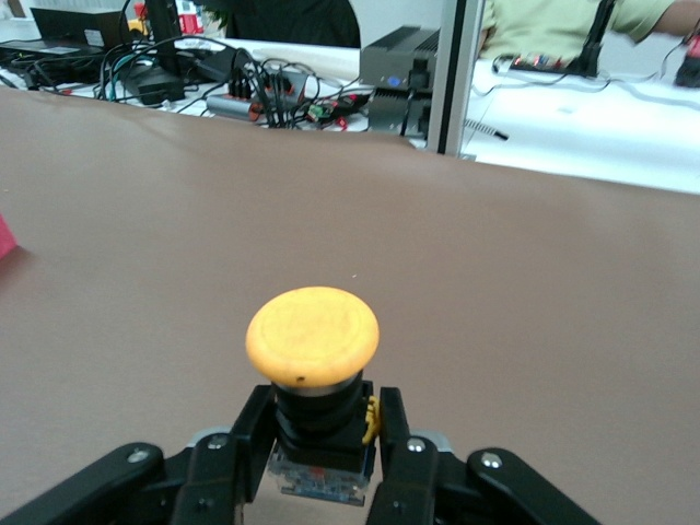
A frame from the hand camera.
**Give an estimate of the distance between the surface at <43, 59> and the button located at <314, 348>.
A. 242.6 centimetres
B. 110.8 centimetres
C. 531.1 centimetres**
B.

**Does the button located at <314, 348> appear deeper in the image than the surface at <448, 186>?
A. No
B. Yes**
A.

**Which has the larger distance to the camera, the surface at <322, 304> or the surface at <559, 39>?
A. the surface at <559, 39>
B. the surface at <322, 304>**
A.

